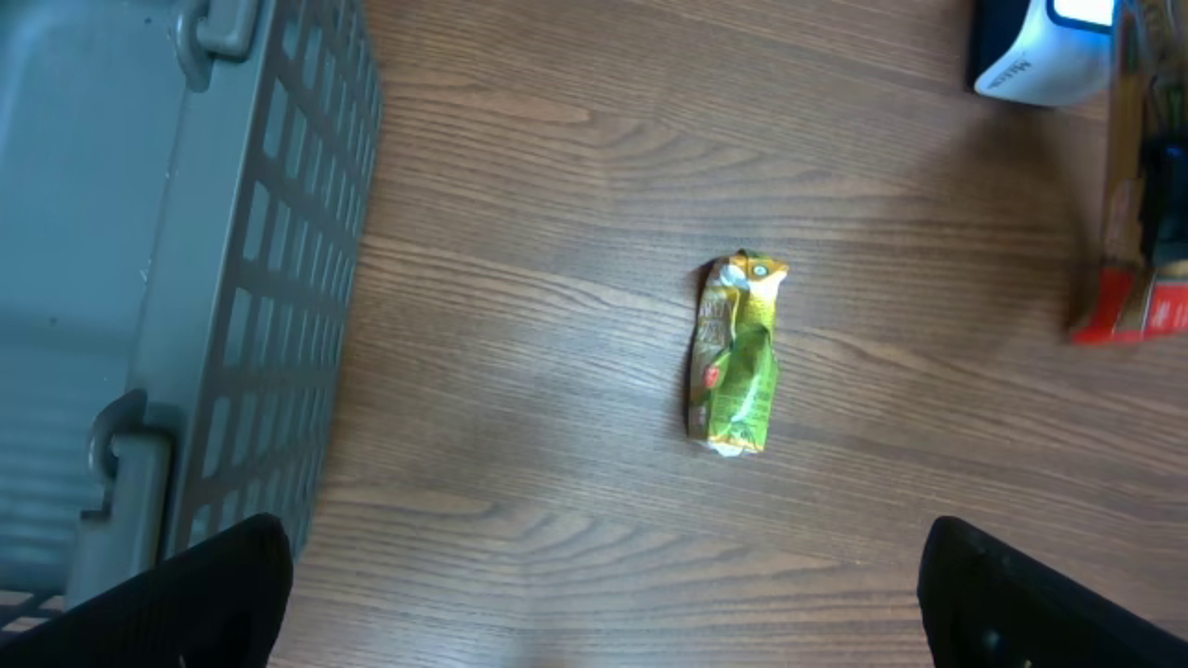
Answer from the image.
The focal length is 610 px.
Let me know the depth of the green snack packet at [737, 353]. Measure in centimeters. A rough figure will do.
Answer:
Roughly 39 cm.
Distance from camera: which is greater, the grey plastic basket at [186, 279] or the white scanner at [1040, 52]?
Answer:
Farther: the white scanner
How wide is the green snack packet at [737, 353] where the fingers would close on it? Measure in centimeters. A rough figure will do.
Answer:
That'd be about 6 cm.
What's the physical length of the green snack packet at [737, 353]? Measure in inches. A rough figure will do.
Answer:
I'd put the green snack packet at [737, 353] at 5 in.
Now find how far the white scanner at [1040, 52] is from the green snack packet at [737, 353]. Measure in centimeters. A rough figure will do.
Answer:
Straight line: 31 cm.
